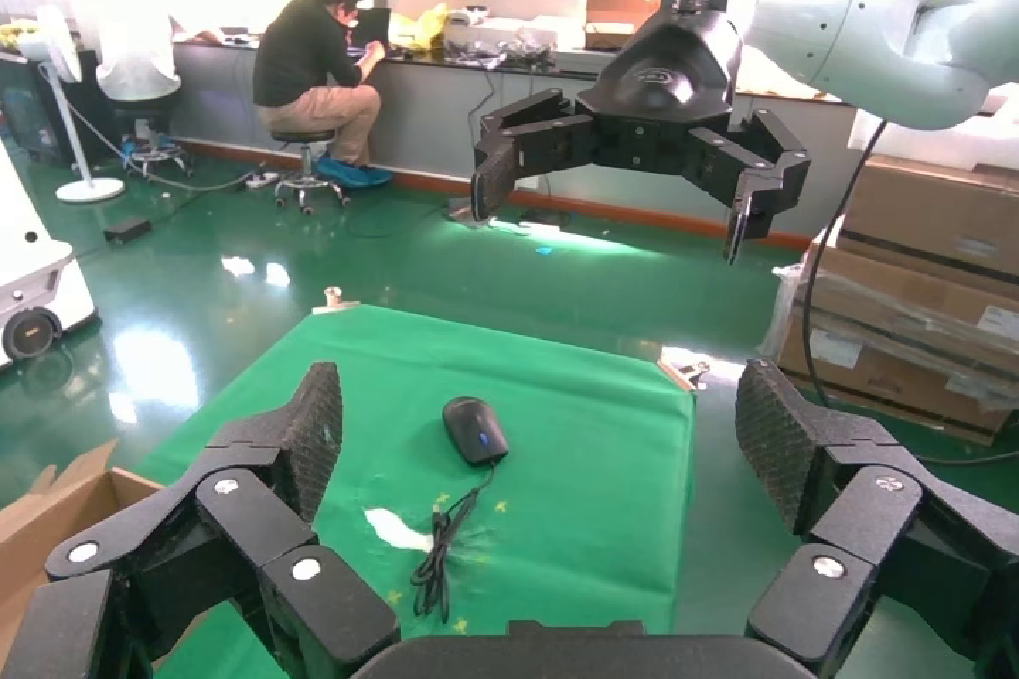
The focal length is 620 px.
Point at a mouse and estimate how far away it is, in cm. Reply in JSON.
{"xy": [474, 429], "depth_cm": 70.9}
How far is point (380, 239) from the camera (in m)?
2.553
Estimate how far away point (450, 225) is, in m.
2.707
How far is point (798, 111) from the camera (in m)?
2.235
